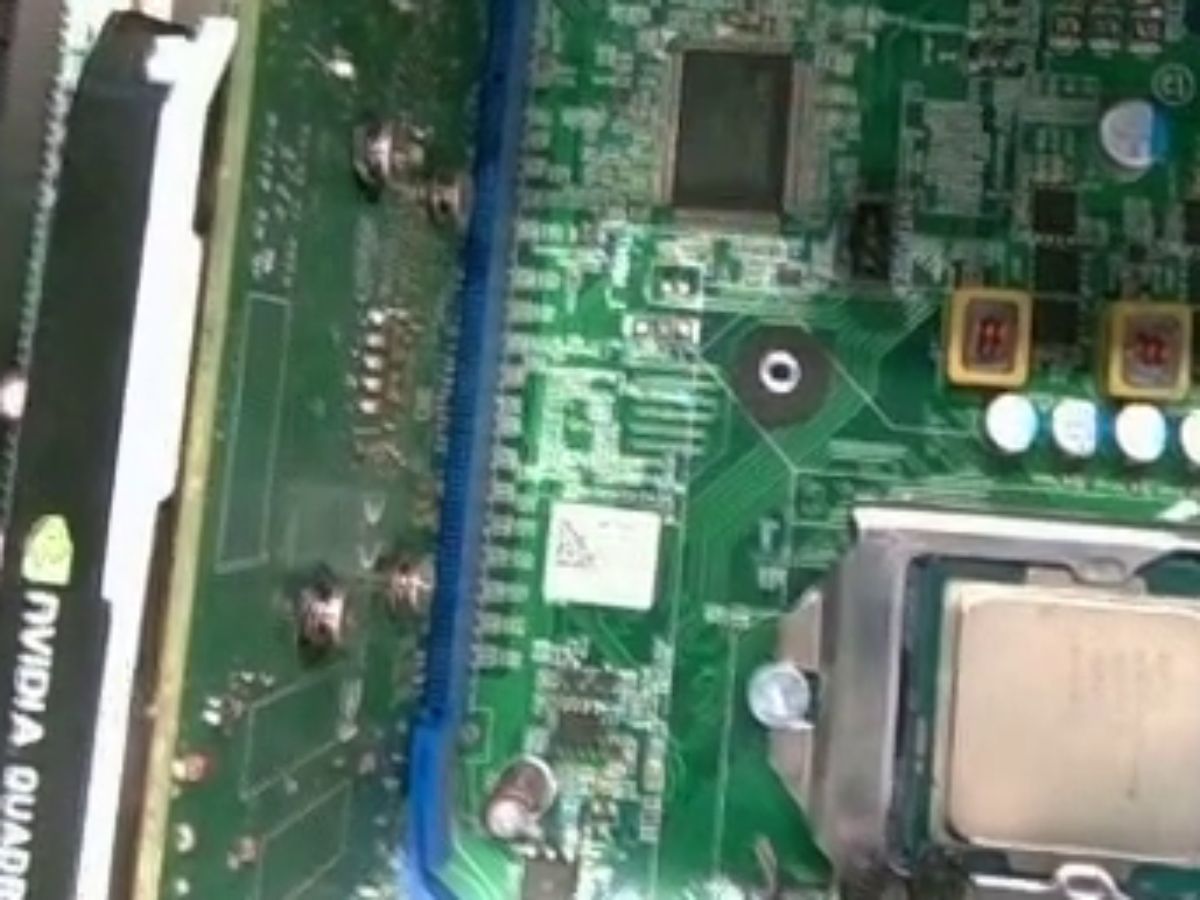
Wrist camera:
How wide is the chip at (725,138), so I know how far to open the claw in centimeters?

1.5 cm

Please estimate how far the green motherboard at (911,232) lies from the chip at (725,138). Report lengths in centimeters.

2.5 cm

